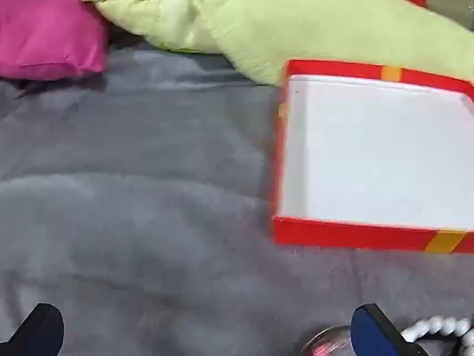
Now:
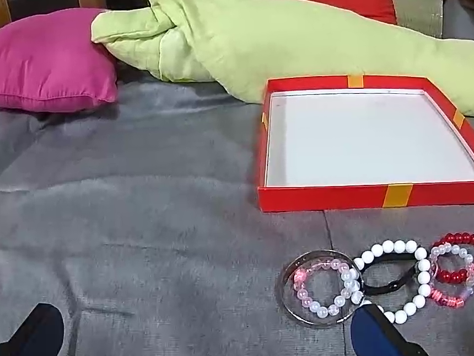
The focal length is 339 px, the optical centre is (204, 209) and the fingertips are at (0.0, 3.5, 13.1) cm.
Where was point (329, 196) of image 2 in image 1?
[364, 234]
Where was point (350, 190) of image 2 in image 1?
[391, 230]
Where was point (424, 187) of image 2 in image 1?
out of view
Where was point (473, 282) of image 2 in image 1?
out of view
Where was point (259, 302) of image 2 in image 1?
out of view
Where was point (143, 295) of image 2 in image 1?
out of view
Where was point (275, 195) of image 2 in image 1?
[296, 228]
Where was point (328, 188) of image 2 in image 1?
[364, 225]
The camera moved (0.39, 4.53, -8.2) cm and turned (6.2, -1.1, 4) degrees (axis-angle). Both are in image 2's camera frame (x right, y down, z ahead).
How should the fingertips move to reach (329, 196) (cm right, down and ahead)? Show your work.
In image 1: (364, 234)
Lens distortion: large, but it mostly cancels out here
Corrected for the turn = (364, 234) rotated by (-6.2, 1.1, -4) degrees = (377, 260)
Parallax in y = 260 - 196 = 64 px
Pixels from centre = 260 - 209 = 51 px
Depth = (focal length * move down - pixels from centre * move ahead) / parallax = (339 * 4.53 - 51 * (-8.2)) / 64 = (1535.67 - (-418.2)) / 64 = 1953.87 / 64 = 30.5 cm
Right of the camera ~ 11.8 cm
Down from the camera ~ -1.3 cm
Offset = (right, down, depth) - fingertips = (11.8, -1.3, 30.5) - (0.0, 3.5, 13.1) = (11.8, -4.8, 17.4) cm
Is that point where the fingertips would close? no
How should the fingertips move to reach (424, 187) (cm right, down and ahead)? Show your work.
In image 1: out of view, so can't triangulate
Depth ~ 26.8 cm
Right of the camera ~ 20.4 cm
Down from the camera ~ -2.0 cm
Offset = (right, down, depth) - fingertips = (20.4, -2.0, 26.8) - (0.0, 3.5, 13.1) = (20.4, -5.5, 13.7) cm
Is that point where the fingertips would close? no
